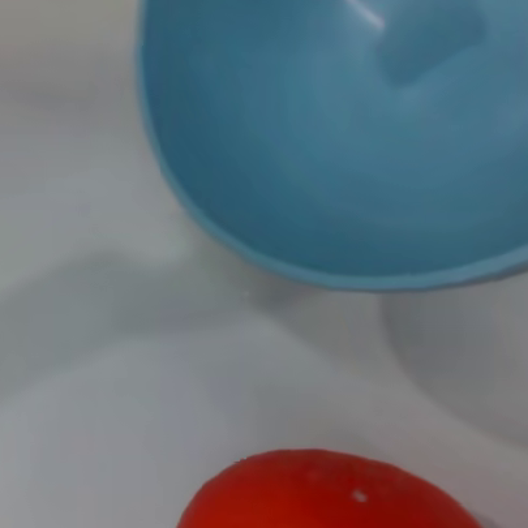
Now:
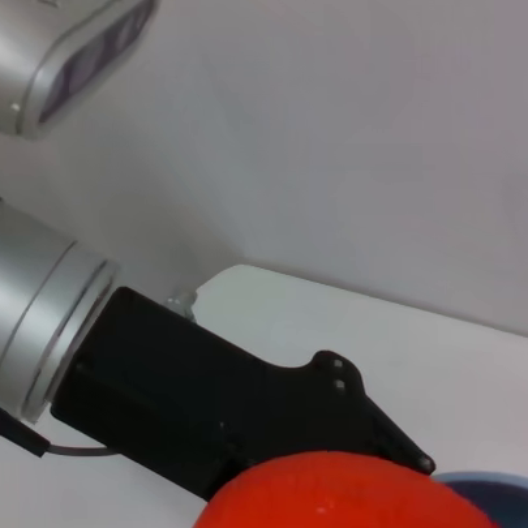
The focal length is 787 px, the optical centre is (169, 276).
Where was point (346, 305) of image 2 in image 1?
out of view
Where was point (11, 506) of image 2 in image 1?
out of view
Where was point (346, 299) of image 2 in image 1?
out of view
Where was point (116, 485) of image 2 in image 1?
out of view
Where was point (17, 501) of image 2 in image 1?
out of view
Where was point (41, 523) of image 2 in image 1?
out of view
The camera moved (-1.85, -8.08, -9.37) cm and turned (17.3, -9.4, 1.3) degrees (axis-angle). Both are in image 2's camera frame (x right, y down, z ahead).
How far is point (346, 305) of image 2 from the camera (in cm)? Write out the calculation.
Match in image 1: out of view, so can't triangulate
Estimated depth ≈ 65.3 cm
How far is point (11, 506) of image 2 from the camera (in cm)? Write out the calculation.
Match in image 1: out of view, so can't triangulate
Estimated depth ≈ 62.4 cm
